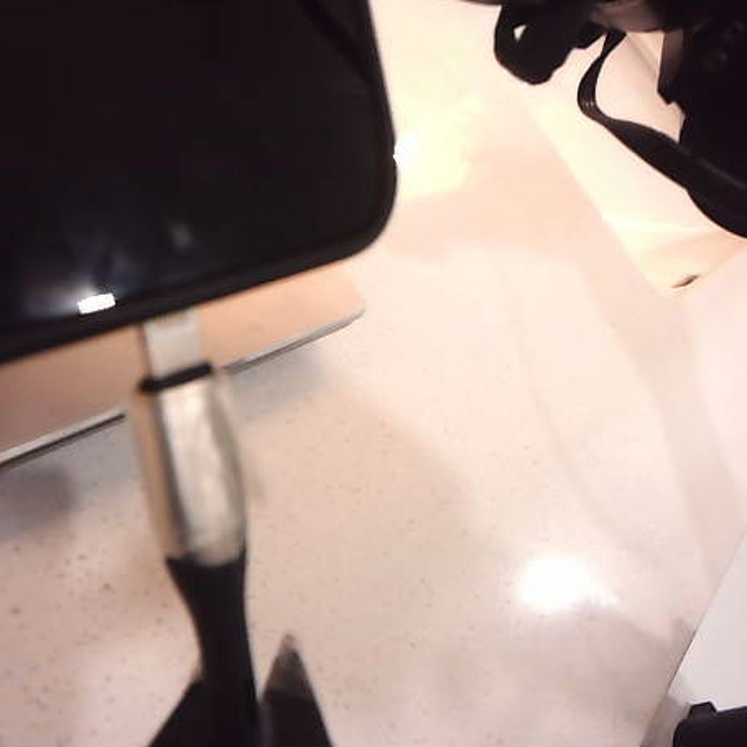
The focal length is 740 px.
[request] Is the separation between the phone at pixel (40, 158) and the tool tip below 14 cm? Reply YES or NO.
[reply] YES
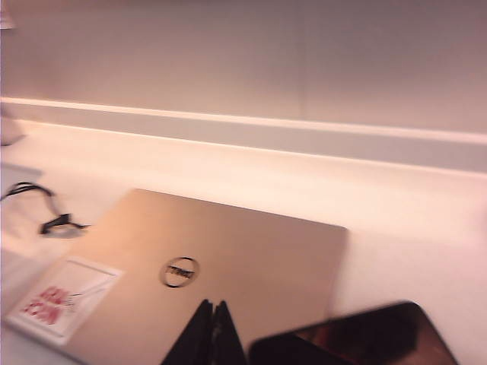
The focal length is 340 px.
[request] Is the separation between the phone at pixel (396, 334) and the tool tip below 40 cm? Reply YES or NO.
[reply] YES
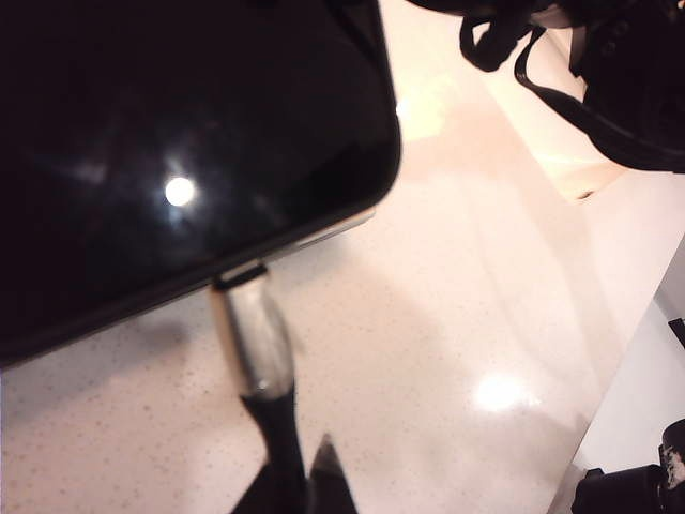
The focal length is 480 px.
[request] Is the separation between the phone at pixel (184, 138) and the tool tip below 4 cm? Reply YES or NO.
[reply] NO
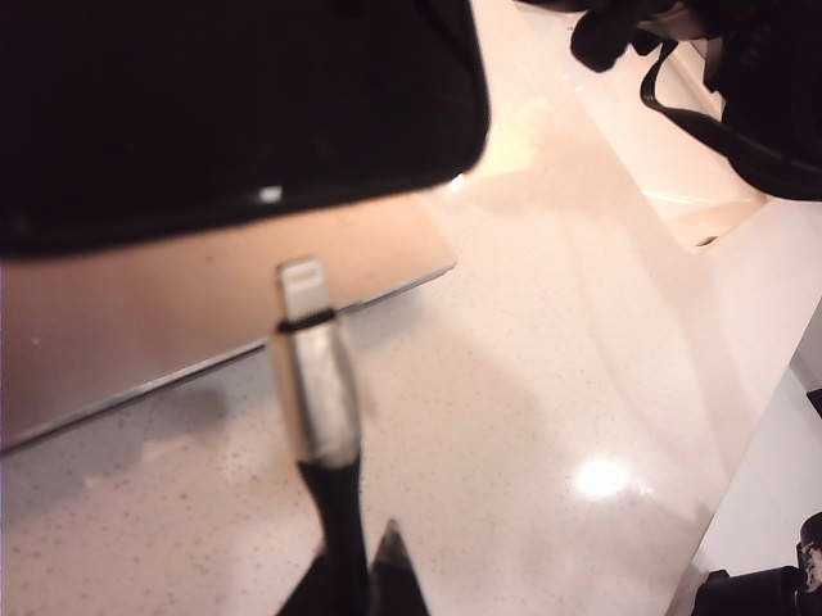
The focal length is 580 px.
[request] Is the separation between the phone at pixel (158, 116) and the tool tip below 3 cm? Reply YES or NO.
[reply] NO
